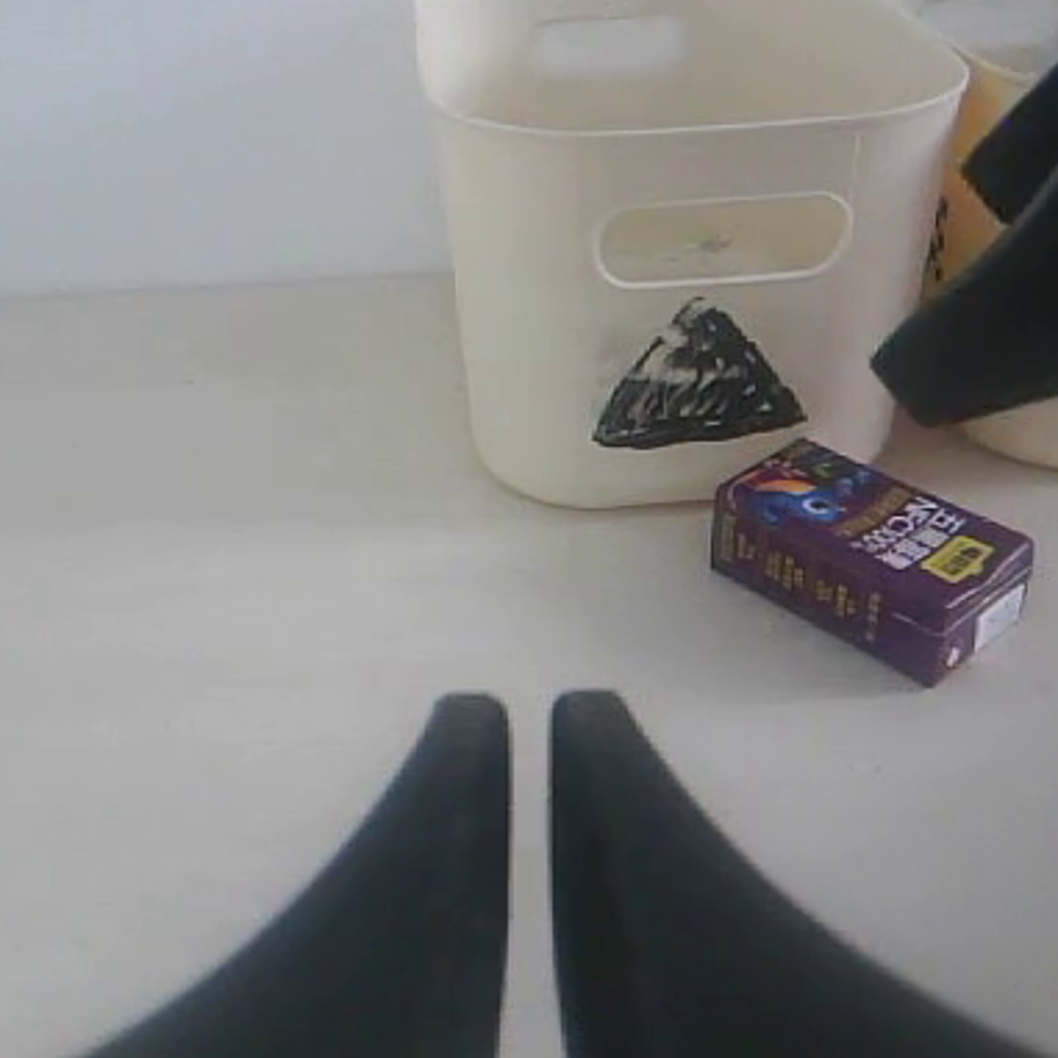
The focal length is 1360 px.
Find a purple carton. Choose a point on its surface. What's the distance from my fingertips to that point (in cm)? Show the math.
Where the fingertips would meet: at (551, 839), depth ≈ 12.0 cm
Purple carton: at (887, 565), depth ≈ 39.7 cm
Ahead = object depth - fingertip depth = 39.7 - 12.0 = 27.7 cm
Right of the fingertips ≈ 10.1 cm
Down from the fingertips ≈ -0.6 cm
Distance = √(ahead² + right² + down²) = √(27.7² + 10.1² + (-0.6)²) = 29.5 cm
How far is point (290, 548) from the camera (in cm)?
47.2
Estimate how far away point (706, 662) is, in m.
0.413
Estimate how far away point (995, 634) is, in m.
0.415
